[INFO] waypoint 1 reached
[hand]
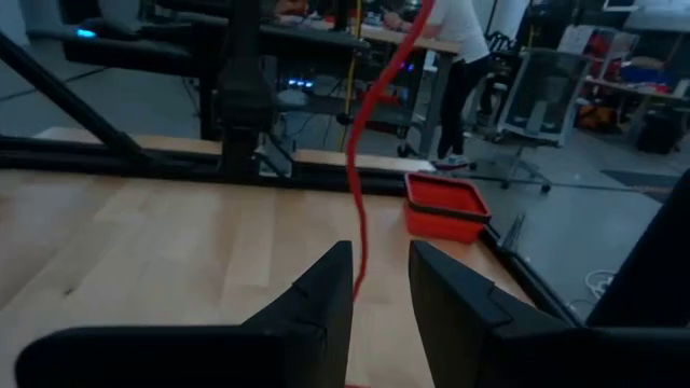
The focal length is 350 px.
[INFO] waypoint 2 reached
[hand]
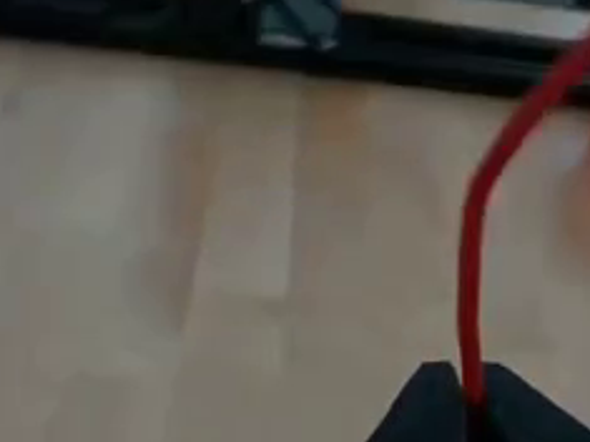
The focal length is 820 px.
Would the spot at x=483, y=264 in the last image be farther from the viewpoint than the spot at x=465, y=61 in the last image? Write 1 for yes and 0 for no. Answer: 0
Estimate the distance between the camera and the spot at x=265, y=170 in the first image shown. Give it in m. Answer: 0.55 metres
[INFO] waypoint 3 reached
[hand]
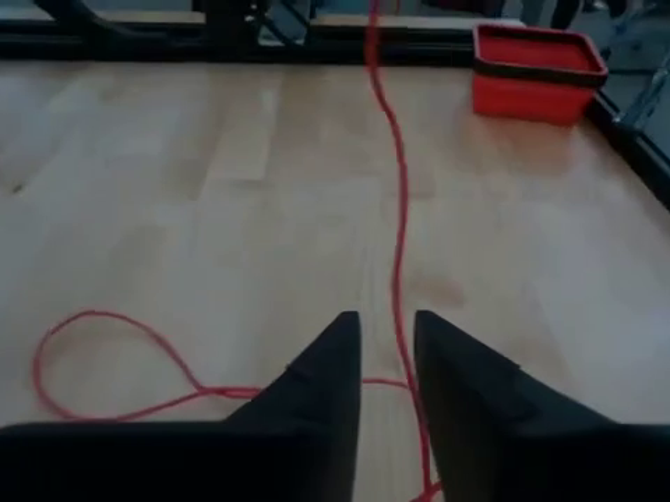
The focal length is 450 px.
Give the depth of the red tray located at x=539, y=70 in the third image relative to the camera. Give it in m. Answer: 0.38 metres
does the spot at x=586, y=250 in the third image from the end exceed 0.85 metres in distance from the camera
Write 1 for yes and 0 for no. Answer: 1
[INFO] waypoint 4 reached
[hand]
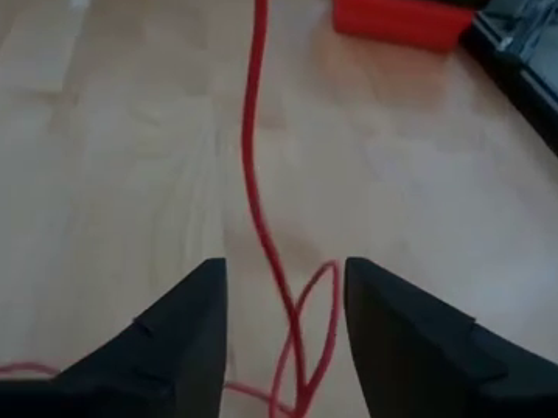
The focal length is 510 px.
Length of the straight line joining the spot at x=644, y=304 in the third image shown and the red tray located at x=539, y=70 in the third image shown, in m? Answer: 0.22 metres
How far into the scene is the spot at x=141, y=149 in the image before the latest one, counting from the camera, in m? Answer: 0.37 metres
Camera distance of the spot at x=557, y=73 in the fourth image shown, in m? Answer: 2.27 metres
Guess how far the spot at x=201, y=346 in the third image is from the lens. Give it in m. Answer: 0.23 metres
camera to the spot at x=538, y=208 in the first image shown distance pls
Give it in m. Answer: 2.50 metres
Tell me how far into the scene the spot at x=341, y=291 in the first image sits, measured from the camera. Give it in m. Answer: 0.07 metres
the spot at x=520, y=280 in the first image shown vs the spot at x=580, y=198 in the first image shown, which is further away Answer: the spot at x=580, y=198 in the first image shown
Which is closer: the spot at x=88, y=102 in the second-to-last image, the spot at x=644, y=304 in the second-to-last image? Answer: the spot at x=644, y=304 in the second-to-last image
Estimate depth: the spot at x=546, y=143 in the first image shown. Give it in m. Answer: 2.65 metres
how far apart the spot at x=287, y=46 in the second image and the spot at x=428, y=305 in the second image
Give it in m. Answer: 0.23 metres
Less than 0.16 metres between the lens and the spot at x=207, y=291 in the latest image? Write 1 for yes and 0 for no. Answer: 1
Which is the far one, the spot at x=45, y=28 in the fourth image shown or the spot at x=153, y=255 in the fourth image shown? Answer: the spot at x=45, y=28 in the fourth image shown
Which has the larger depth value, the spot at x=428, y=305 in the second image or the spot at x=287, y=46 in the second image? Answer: the spot at x=287, y=46 in the second image
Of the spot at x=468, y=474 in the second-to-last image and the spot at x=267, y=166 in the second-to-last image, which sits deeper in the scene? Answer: the spot at x=267, y=166 in the second-to-last image
